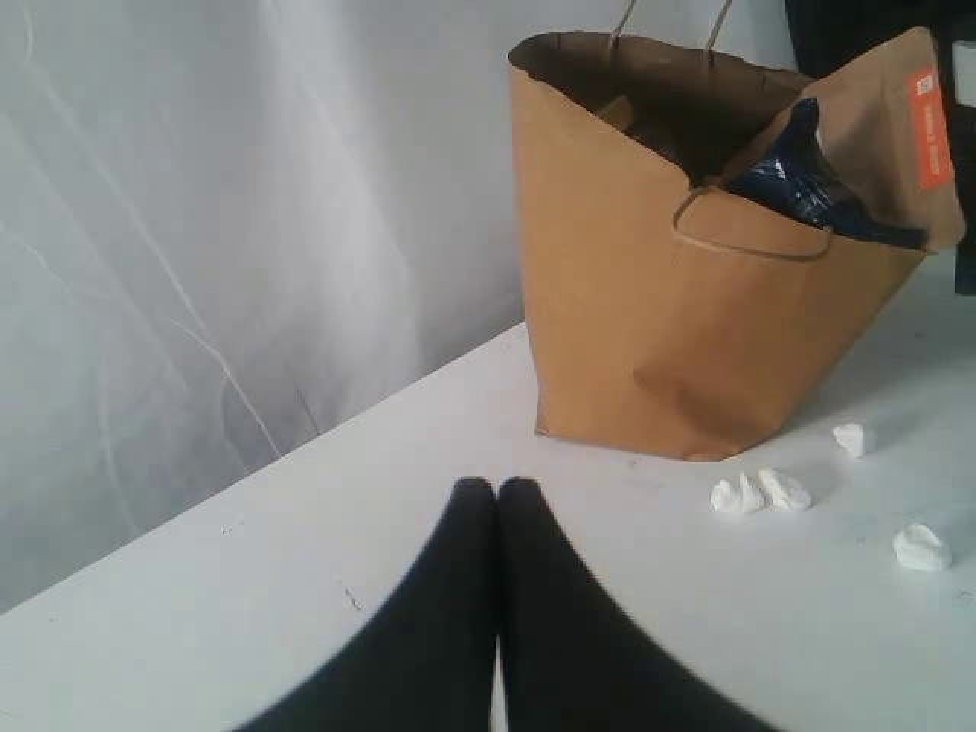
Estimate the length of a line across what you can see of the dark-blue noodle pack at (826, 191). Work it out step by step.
Actual span ≈ 7.6 cm
Edges: (772, 144), (885, 243)
Span in the image = √((885 - 772)² + (243 - 144)²) = 150 px
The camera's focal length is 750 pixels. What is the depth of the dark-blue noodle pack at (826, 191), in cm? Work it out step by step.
Depth = focal length · actual span / span in the image = 750 · 7.6 / 150 = 38.0 cm
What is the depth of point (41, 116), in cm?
65.0
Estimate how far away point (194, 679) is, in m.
0.489
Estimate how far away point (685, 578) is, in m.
0.418
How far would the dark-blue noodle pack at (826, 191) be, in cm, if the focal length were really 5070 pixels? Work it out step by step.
Depth = focal length · actual span / span in the image = 5070 · 7.6 / 150 = 256.9 cm
